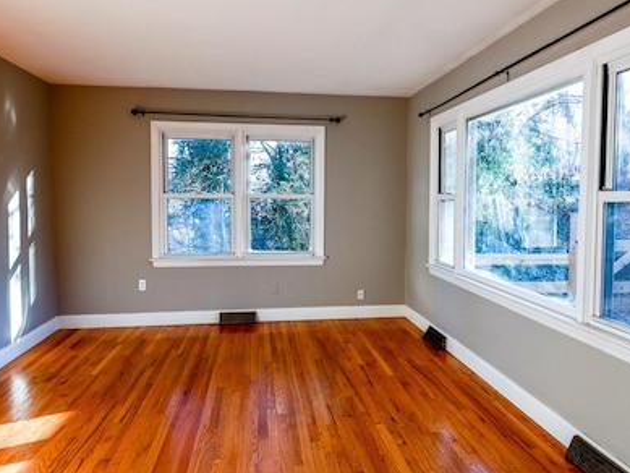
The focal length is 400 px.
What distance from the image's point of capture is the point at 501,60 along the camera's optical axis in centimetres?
270

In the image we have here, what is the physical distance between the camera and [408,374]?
120 inches

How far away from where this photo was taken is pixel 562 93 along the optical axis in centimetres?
227

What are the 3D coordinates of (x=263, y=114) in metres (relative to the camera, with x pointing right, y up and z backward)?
(-0.53, 1.29, -4.20)

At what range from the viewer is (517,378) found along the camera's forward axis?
2.59m

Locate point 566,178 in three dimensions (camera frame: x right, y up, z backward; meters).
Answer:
(1.45, 0.34, -2.26)

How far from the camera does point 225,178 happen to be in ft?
14.2

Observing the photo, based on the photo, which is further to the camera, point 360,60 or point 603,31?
point 360,60

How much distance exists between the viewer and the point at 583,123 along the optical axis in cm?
200

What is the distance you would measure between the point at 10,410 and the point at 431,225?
3.51 meters

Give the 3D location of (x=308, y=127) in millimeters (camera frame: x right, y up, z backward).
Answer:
(-59, 1185, -4312)

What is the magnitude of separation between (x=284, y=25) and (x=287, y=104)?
1.68 metres

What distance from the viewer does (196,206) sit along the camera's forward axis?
4340 millimetres

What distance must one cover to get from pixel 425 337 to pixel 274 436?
1.98 metres

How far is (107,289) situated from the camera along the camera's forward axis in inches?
168

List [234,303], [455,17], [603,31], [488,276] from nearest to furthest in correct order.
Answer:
[603,31]
[455,17]
[488,276]
[234,303]

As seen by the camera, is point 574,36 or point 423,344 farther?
point 423,344

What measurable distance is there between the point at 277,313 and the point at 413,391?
1.97 meters

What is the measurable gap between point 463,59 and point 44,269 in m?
4.22

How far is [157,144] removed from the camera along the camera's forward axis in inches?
164

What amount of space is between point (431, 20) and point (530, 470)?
2582mm

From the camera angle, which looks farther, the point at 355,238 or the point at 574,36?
the point at 355,238

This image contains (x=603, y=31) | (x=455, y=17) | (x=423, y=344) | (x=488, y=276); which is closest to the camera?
(x=603, y=31)
